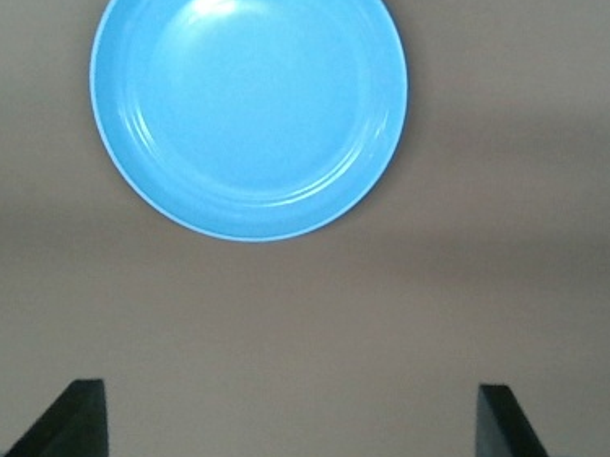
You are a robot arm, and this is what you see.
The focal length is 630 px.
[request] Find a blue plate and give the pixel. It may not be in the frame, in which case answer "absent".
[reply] <249, 83>
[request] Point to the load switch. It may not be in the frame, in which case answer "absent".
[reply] absent
